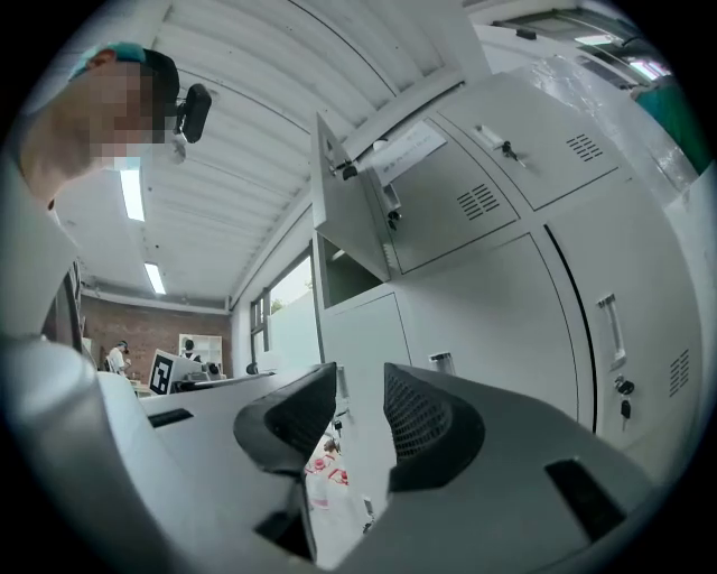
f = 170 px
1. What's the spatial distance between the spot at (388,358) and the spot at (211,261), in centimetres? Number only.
330.4
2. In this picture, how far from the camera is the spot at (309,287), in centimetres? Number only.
207.5
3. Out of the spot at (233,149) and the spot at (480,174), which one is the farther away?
spot at (233,149)
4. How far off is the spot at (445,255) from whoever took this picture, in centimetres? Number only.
31.2
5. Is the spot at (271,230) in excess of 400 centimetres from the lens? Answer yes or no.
no
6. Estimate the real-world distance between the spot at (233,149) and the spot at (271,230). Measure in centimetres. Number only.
112.8
